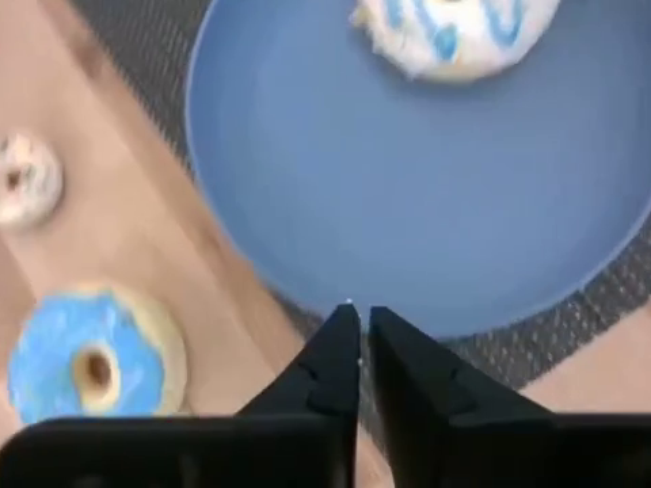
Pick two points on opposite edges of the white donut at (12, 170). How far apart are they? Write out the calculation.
Actual span ≈ 4.6 cm
Edge pixels: (1, 138), (26, 225)
Span in the image = √((26 − 1)² + (225 − 138)²) = 91 px
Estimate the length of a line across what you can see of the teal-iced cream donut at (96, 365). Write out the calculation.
Actual span ≈ 7.7 cm
Edge pixels: (11, 358), (183, 346)
Span in the image = √((183 − 11)² + (358 − 346)²) = 172 px
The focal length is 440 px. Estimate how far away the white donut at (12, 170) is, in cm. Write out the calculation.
Distance from the camera = focal length × actual span / span in the image = 440 × 4.6 / 91 = 22.2 cm
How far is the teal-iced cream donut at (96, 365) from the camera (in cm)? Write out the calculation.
Distance from the camera = focal length × actual span / span in the image = 440 × 7.7 / 172 = 19.7 cm
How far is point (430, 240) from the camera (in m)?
0.197
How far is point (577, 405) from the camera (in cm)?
19.3
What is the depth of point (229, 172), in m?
0.197
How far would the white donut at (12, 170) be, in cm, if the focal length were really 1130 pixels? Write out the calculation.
Distance from the camera = focal length × actual span / span in the image = 1130 × 4.6 / 91 = 57.1 cm
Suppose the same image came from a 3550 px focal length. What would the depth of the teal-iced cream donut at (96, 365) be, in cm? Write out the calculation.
Distance from the camera = focal length × actual span / span in the image = 3550 × 7.7 / 172 = 158.9 cm
